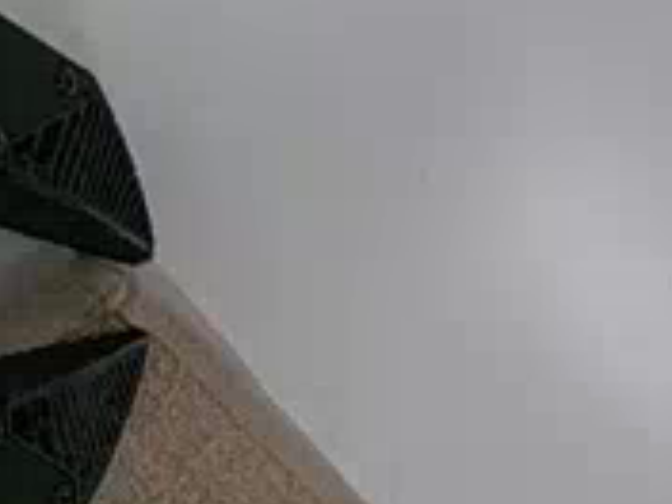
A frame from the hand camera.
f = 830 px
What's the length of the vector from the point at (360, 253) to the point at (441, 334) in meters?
Around 0.038 meters
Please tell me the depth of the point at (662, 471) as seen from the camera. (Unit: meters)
Around 0.303 meters
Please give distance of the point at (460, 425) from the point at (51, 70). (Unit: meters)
Around 0.158 meters
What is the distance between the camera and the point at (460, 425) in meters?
Around 0.254 meters
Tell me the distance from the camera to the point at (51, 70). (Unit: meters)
Around 0.159 meters
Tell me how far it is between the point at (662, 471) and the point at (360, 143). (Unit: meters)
Around 0.180 meters
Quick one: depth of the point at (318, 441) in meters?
Around 0.231 meters
